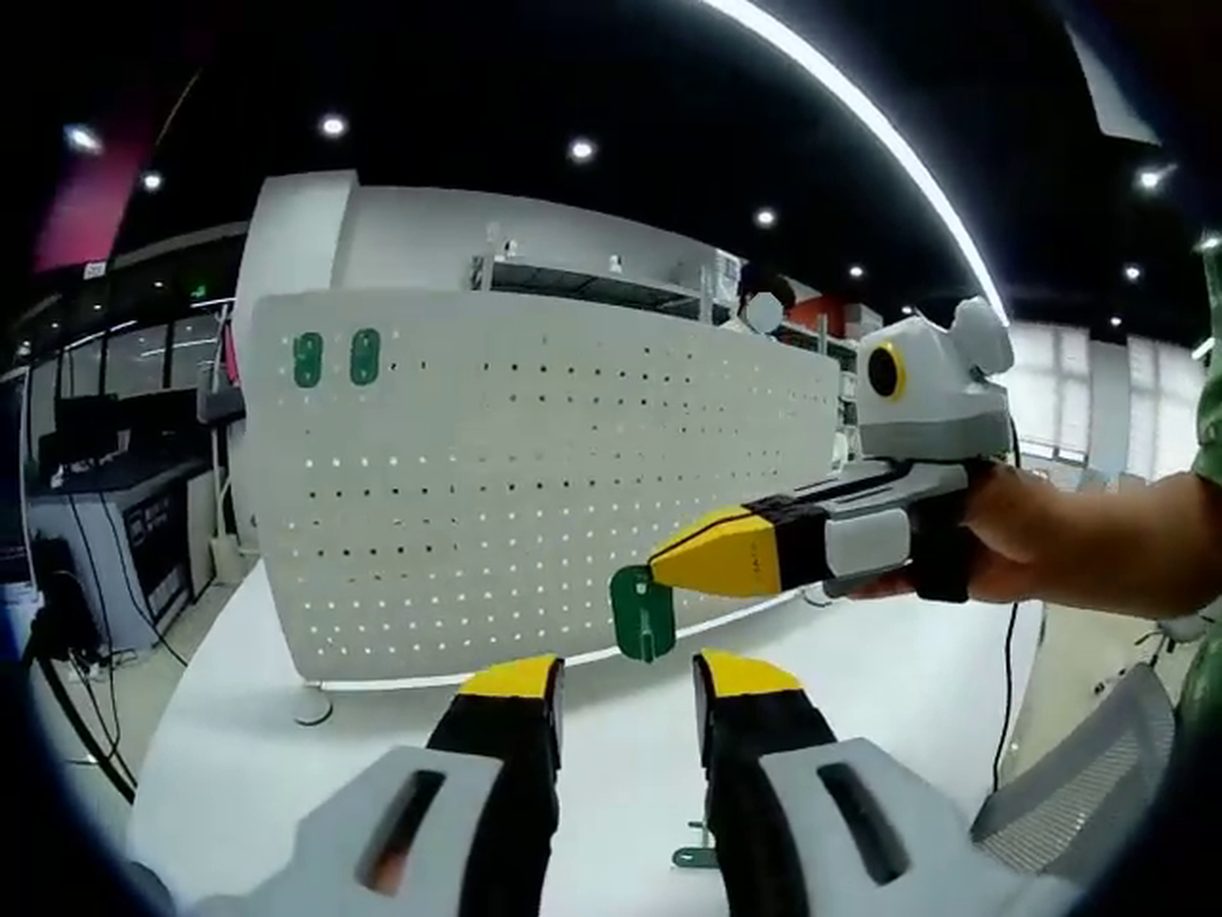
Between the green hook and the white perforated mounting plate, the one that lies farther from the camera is the white perforated mounting plate.
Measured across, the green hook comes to 2.4 cm.
